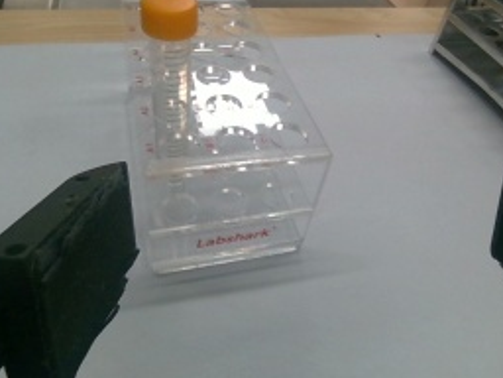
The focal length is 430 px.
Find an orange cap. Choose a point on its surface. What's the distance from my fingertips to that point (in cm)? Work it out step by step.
Where the fingertips would meet: pixel (306, 184), depth ≈ 11.2 cm
Orange cap: pixel (166, 4), depth ≈ 15.0 cm
Ahead = object depth - fingertip depth = 15.0 - 11.2 = 3.8 cm
Right of the fingertips ≈ -4.6 cm
Down from the fingertips ≈ -6.3 cm
Straight-line distance = √(ahead² + right² + down²) = √(3.8² + (-4.6)² + (-6.3)²) = 8.7 cm
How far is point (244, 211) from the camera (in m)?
0.202
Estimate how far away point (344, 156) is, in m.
0.291
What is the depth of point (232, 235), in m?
0.208
